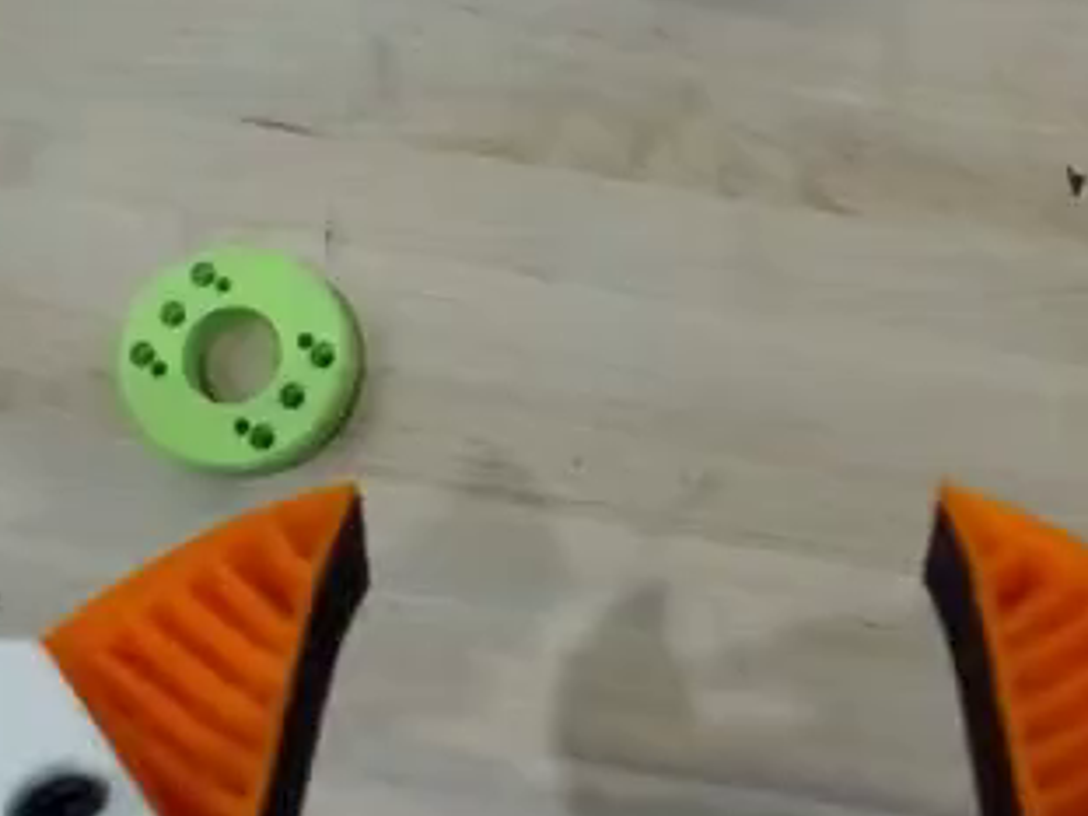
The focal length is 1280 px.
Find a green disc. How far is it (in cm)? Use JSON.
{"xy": [246, 285], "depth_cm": 48.6}
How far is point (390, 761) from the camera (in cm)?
47.4
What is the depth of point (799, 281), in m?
0.50
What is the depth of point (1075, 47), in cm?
50.6
